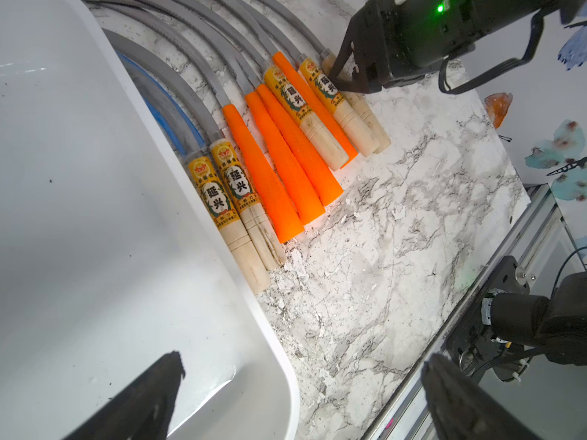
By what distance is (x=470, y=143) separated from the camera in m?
0.419

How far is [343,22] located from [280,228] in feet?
0.967

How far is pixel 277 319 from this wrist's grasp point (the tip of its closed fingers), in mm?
166

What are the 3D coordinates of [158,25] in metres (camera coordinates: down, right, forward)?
(-0.180, -0.133, 0.248)

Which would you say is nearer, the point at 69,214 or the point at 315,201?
the point at 69,214

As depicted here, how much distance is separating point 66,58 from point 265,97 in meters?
0.175

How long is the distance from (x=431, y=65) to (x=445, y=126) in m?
0.223

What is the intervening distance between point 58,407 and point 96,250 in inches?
4.23

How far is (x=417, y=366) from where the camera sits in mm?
81

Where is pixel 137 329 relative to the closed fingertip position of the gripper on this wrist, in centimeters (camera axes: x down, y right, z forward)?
(3.4, -13.1, 11.1)

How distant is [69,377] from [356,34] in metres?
0.347

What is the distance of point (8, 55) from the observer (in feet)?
0.665

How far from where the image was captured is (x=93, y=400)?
0.188 m

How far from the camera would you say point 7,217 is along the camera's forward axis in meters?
0.187

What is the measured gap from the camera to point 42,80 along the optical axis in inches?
8.19

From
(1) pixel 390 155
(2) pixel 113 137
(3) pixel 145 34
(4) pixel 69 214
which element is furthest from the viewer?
(1) pixel 390 155

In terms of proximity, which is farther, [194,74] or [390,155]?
[390,155]

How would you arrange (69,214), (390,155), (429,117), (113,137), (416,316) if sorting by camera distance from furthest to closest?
(429,117) → (390,155) → (416,316) → (113,137) → (69,214)

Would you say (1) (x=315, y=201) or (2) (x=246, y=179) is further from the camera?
(1) (x=315, y=201)

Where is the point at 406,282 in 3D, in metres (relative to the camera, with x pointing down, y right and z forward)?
(0.078, 0.149, 0.323)

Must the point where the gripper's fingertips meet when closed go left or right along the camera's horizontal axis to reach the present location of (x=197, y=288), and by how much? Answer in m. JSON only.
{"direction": "left", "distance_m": 0.090}

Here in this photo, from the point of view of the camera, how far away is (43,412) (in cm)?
17.7

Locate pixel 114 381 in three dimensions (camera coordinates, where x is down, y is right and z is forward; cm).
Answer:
(11.9, -14.1, 19.4)

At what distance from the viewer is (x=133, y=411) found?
0.069 m

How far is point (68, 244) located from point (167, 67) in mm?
175

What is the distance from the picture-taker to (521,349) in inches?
13.80

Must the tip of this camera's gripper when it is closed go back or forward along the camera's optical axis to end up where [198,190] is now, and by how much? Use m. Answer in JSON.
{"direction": "forward", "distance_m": 0.132}
